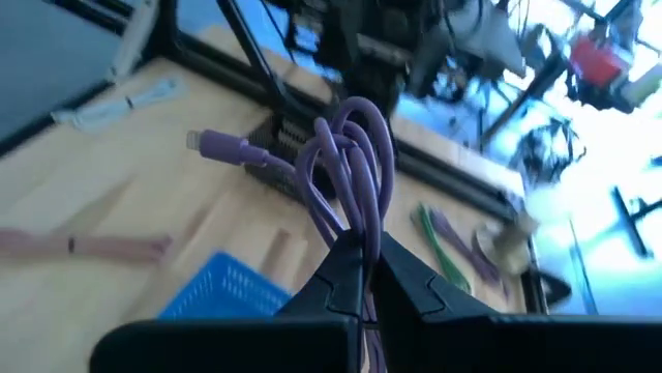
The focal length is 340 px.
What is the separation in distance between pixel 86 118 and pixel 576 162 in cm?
354.7

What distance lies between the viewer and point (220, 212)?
0.443 metres

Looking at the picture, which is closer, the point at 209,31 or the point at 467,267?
the point at 467,267

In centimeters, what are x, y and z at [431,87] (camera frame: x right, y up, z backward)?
(9.2, 9.8, -32.6)

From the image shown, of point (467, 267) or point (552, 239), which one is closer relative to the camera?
point (467, 267)

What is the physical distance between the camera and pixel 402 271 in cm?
7.5

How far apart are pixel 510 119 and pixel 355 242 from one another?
304.4cm

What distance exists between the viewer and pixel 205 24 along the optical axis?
694 millimetres

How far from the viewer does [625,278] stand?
225.4cm

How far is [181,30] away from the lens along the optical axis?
23.31 inches

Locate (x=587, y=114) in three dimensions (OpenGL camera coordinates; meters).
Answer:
(2.319, 0.681, -3.083)

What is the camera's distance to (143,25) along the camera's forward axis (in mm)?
523

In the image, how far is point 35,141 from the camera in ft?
1.351

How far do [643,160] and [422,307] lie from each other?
4598mm

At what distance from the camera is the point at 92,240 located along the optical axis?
14.35 inches

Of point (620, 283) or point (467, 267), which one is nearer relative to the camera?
point (467, 267)

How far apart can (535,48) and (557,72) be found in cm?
41.9
